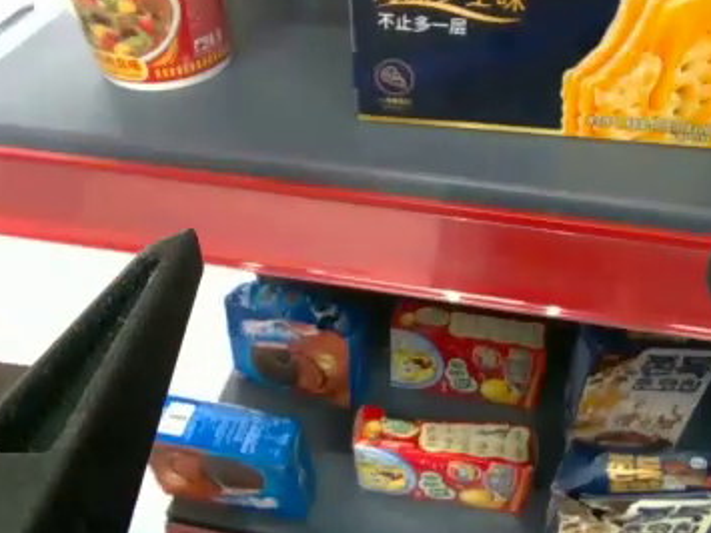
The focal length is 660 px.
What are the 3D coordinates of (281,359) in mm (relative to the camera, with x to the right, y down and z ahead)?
(-67, 85, 608)

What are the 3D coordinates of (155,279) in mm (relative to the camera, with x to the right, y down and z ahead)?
(-33, 2, 112)

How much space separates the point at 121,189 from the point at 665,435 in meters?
0.482

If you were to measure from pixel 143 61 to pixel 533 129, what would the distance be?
16.8 centimetres

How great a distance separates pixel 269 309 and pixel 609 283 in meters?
0.386

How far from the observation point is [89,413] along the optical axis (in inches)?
3.40

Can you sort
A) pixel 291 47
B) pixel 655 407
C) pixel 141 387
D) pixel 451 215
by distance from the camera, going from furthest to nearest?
1. pixel 655 407
2. pixel 291 47
3. pixel 451 215
4. pixel 141 387

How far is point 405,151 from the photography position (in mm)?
263

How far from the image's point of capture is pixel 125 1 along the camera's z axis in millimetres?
275

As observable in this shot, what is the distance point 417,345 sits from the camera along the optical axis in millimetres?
594

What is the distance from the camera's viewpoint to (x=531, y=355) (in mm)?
568

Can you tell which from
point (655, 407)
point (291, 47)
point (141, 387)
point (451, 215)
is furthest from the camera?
point (655, 407)

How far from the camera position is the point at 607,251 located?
0.238 metres

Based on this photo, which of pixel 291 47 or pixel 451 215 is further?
pixel 291 47

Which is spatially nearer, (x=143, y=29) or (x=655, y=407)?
(x=143, y=29)

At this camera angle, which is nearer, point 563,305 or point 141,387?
point 141,387

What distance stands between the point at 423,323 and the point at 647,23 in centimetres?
37.9

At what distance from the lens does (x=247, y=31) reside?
34.3cm

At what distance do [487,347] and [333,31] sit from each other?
0.327 meters

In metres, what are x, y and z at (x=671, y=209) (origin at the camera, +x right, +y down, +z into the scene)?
(0.115, -0.021, 0.235)

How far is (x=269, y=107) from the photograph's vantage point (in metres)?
0.291

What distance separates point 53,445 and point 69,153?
0.741 ft

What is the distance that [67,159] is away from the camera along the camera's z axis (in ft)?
0.914
